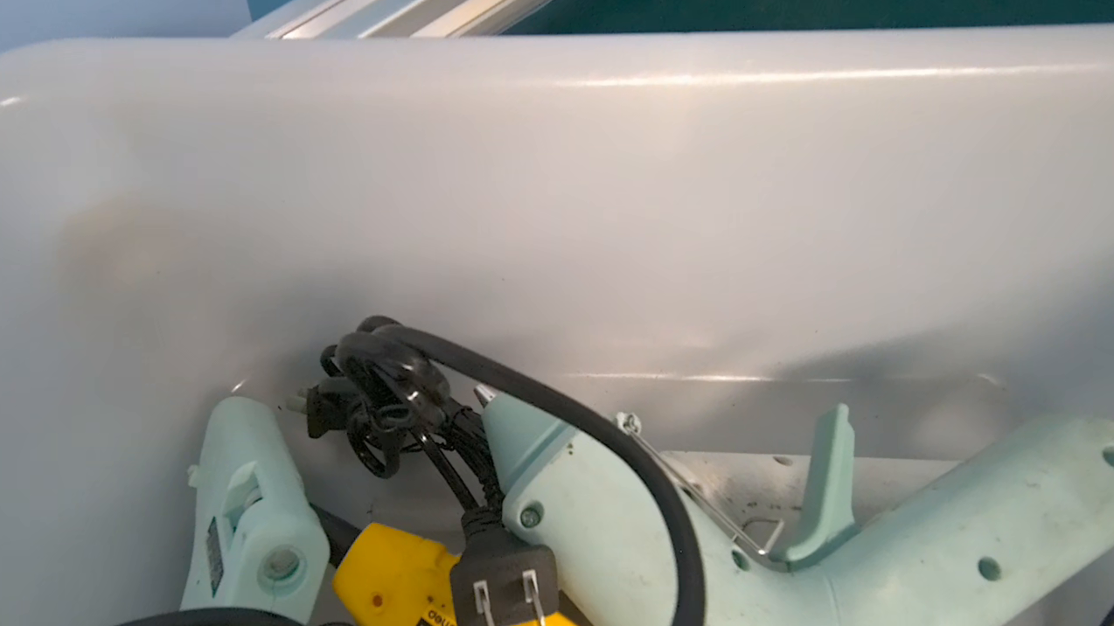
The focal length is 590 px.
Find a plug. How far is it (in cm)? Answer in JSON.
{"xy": [502, 576], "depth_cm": 14.6}
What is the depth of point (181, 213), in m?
0.161
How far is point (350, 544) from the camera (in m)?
0.169
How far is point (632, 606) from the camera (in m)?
0.143
